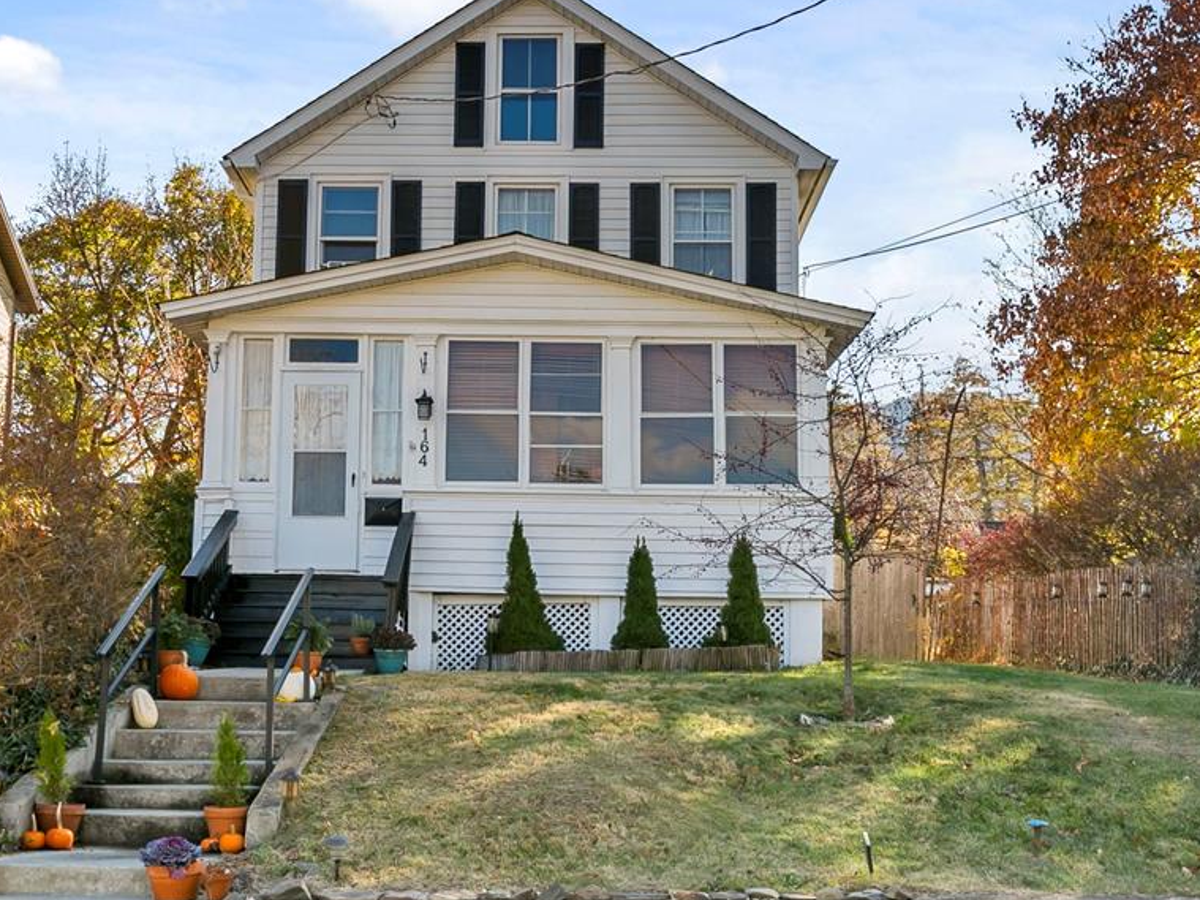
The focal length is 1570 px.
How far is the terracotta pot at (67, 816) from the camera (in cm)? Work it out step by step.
Edges: (33, 811), (85, 815)
Real size ≈ 33.2 cm
Size in pixels = √((85 − 33)² + (815 − 811)²) = 52 px
Distance from the camera = focal length × real size / size in pixels = 1570 × 33.2 / 52 = 1002.4 cm
